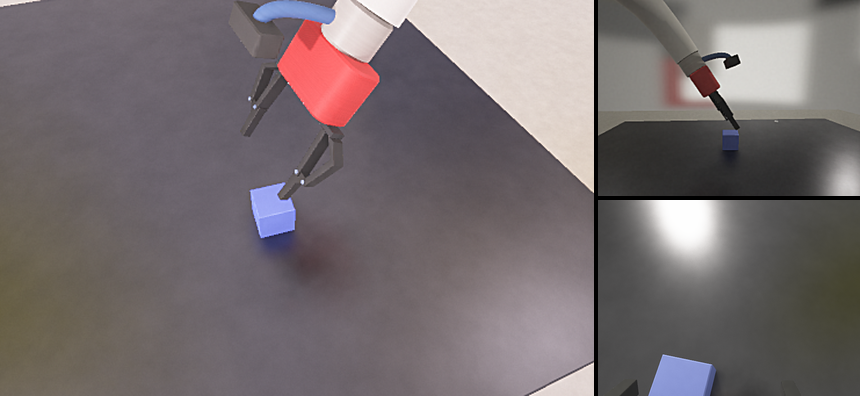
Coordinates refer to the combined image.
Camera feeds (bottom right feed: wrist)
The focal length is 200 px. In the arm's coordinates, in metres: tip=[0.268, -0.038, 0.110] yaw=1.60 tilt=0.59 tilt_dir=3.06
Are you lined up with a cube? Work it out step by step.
Cube: pixel (681, 388)
Spot straight below the gripper: (717, 390)
Error right in the image ≈ -0.026 m
Error up in the image ≈ 0.001 m
Image right, in the arm's axes = (cos(yaw), sin(yaw)) = (cos(1.60), sin(1.60)) = (-0.029, 1.000)
Image up, in the arm's axes = (-sin(yaw), cos(yaw)) = (-1.000, -0.029)
Move = error right · image right + error up · image up = -0.026 · (-0.029, 1.000) + 0.001 · (-1.000, -0.029) = (0.000, -0.026) m
New position = tip + move = (0.268, -0.038) + (0.000, -0.026) = (0.268, -0.064) m
Distance to move = √(0.000² + (-0.026)²) = 0.026 m
Lined up (within 0.02 m)? 0.026 ≥ 0.02, so no
